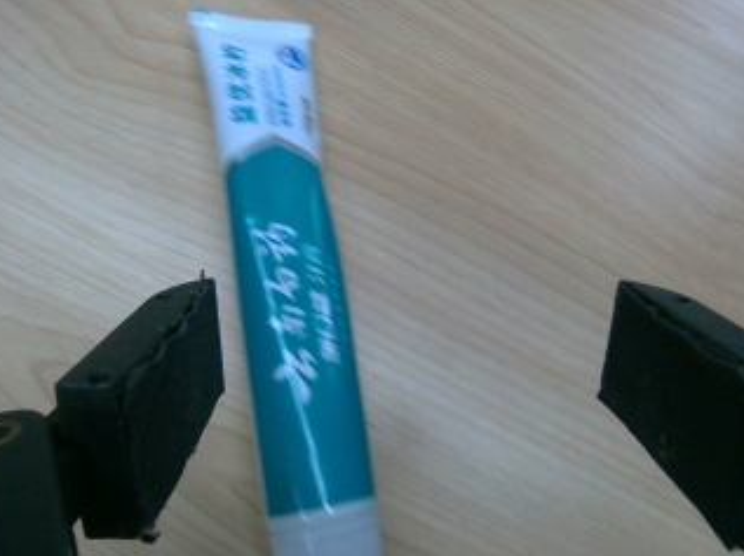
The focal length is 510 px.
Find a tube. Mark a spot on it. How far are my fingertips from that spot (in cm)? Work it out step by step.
Where the fingertips would meet: pixel (407, 303), depth ≈ 11.2 cm
Tube: pixel (289, 310), depth ≈ 14.5 cm
Ahead = object depth - fingertip depth = 14.5 - 11.2 = 3.3 cm
Right of the fingertips ≈ -3.1 cm
Down from the fingertips ≈ 0.4 cm
Distance = √(ahead² + right² + down²) = √(3.3² + (-3.1)² + 0.4²) = 4.5 cm
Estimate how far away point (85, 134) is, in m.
0.176
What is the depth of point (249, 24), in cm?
19.1
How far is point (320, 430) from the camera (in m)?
0.137
